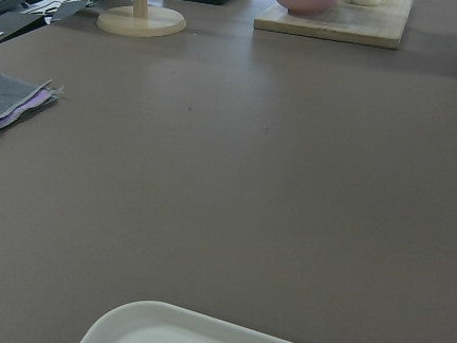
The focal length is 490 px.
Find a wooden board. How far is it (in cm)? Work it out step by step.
Pixel: (377, 25)
Opposite edges: (254, 22), (405, 22)
Size in the image = 405 − 254 = 151 px
Actual size ≈ 26.1 cm
Distance from the camera = focal length × actual size ÷ size in the image = 490 × 26.1 ÷ 151 = 84.7 cm
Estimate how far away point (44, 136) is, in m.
0.496
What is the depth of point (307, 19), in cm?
83.6
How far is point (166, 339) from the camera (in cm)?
28.9
